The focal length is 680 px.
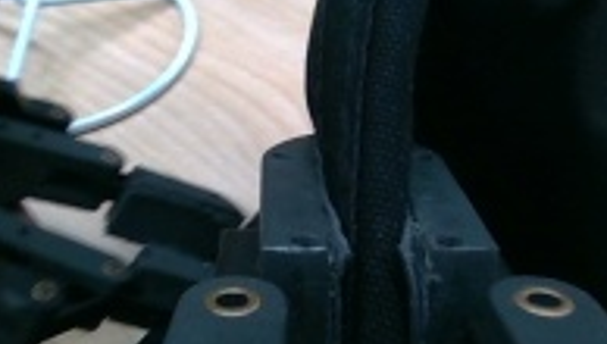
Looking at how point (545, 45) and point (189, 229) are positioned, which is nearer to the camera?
point (545, 45)

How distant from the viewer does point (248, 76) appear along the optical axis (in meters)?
0.308

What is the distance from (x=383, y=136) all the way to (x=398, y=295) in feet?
0.065

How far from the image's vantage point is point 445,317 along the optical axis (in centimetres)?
8.0

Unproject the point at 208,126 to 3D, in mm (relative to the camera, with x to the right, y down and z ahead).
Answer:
(-40, -19, 286)

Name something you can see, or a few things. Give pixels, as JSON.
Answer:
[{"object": "black cap", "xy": [545, 136]}]

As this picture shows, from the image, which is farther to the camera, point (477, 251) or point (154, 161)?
point (154, 161)

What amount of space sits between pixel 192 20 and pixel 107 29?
43mm

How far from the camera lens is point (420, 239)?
82 mm

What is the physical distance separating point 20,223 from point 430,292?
4.49 inches

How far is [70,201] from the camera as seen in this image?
0.208 m

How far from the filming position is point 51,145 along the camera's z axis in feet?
0.648

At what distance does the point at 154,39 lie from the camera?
1.075ft

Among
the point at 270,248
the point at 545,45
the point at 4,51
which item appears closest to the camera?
the point at 270,248

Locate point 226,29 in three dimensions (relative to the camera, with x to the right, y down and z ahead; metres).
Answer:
(-0.038, -0.070, 0.332)

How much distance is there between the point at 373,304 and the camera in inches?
3.27

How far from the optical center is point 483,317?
7.3cm
